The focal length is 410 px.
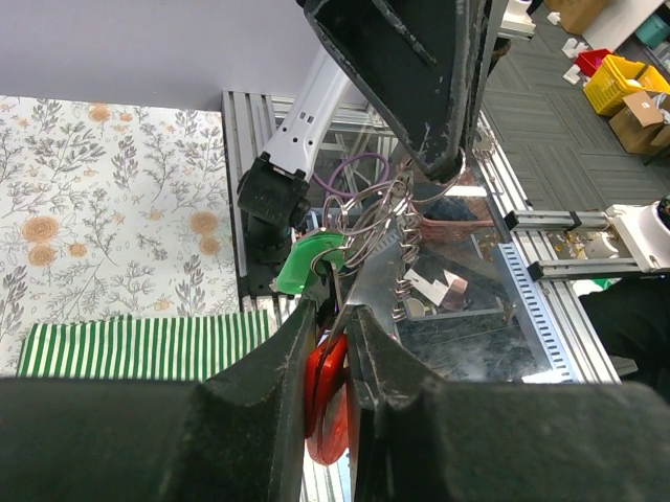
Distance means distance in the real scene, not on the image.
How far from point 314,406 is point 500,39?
1.653 meters

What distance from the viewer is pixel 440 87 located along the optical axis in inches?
5.27

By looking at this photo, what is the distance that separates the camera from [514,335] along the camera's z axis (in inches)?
25.77

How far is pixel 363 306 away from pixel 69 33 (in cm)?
71.7

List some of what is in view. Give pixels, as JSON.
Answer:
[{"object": "red clip", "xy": [327, 392]}, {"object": "grey metal strip", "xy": [389, 280]}, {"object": "green tag", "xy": [304, 261]}]

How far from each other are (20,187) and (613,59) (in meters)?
3.725

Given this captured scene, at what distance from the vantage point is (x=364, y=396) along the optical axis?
65 mm

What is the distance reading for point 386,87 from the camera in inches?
5.79

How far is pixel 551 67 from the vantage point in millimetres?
3220

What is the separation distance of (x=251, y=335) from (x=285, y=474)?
1.529 ft

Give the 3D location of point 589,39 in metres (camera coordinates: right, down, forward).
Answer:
(2.238, -1.928, 3.565)

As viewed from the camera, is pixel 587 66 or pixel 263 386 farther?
pixel 587 66

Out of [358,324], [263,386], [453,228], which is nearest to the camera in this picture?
[263,386]

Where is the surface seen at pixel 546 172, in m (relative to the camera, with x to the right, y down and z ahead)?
(1.270, -0.512, 2.450)

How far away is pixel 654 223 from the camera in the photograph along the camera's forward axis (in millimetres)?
793

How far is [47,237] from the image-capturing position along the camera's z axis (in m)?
0.519

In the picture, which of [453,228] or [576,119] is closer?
[453,228]

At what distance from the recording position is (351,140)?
78.9 cm
